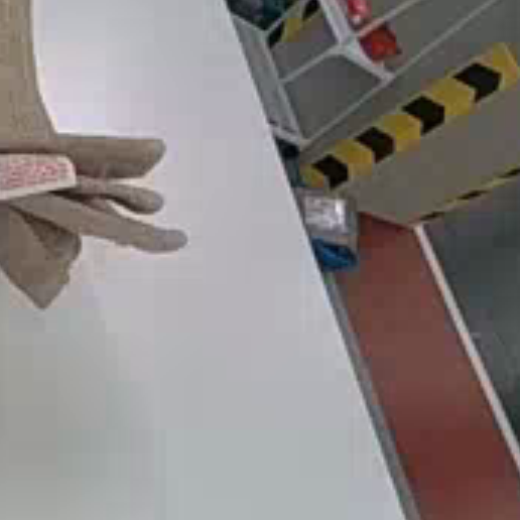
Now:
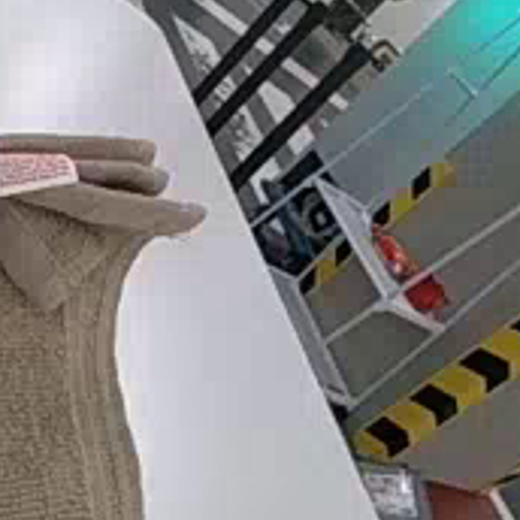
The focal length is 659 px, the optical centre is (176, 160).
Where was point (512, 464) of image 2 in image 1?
[437, 202]
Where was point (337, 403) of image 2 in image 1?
[288, 143]
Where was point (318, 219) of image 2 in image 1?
out of view
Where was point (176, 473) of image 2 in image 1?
[99, 26]
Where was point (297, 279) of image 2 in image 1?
[265, 33]
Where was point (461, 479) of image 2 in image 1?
[390, 212]
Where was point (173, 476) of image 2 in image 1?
[96, 26]
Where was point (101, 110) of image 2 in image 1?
out of view
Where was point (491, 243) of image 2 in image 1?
out of view
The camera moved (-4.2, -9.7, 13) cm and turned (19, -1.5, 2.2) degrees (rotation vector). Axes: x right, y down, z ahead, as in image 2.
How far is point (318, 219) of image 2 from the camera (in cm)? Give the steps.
Same point in image 1: out of view, so can't triangulate
Depth by eye ≈ 264.8 cm
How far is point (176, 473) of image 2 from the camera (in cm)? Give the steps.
Same point in image 1: (99, 26)
Lens distortion: small
Without the rotation = (99, 26) rotated by (-19, 1.5, -2.2) degrees = (117, 250)
Parallax in y = 250 - 473 = -223 px
Pixels from centre = 250 - 160 = 90 px
Depth = (focal length * move down - pixels from centre * move ahead) / parallax = (659 * (-9.7) - 90 * 13) / (-223) = (-6392.3 - 1170) / (-223) = -7562.3 / (-223) = 33.9 cm
